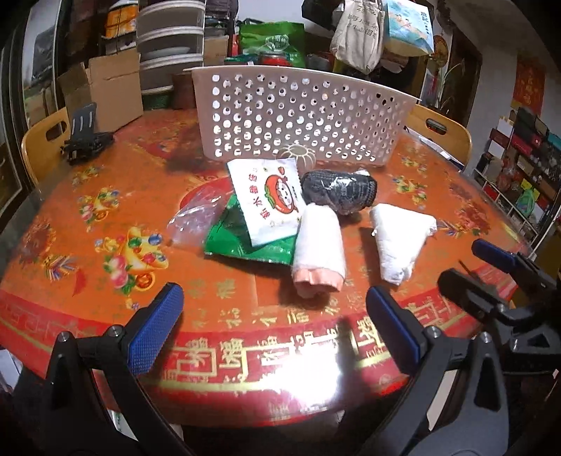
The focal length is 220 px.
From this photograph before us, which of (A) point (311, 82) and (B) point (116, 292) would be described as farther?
(A) point (311, 82)

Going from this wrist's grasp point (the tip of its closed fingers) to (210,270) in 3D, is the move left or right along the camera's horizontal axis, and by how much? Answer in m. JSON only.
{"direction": "left", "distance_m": 0.047}

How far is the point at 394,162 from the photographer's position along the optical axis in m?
0.330

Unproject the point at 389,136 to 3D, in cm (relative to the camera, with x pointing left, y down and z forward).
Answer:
(-15.7, -11.8, 25.2)

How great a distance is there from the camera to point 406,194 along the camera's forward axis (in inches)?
10.02

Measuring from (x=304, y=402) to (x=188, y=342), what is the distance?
0.077m

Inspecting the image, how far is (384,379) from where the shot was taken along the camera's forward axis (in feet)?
0.310

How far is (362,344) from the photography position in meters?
0.114

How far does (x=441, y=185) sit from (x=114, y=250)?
470 mm

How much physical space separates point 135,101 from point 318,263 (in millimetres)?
633

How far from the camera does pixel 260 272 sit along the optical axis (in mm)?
152

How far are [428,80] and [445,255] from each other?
2.491 m

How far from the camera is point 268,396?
0.089 m

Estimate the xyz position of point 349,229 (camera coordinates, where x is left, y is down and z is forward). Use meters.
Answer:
(-0.069, 0.007, 0.194)

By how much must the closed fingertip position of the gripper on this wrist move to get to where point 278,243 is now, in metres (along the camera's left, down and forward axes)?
(-0.002, -0.020, 0.018)

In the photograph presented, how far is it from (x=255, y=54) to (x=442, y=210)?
1165mm

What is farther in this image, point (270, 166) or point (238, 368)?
point (270, 166)

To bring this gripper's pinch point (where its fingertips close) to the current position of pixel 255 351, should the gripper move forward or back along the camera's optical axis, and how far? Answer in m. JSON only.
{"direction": "back", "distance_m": 0.021}

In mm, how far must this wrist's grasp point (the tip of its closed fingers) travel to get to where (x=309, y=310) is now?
33

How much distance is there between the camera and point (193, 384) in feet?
0.289

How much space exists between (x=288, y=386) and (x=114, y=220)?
0.210 meters

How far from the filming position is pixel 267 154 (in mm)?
256

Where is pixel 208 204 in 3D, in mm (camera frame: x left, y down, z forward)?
(58, -15, 179)

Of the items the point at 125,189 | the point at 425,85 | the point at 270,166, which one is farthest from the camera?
the point at 425,85

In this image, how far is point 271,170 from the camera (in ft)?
0.559

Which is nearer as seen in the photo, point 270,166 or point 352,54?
point 270,166

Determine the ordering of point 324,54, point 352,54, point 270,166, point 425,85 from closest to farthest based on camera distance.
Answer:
1. point 270,166
2. point 352,54
3. point 324,54
4. point 425,85
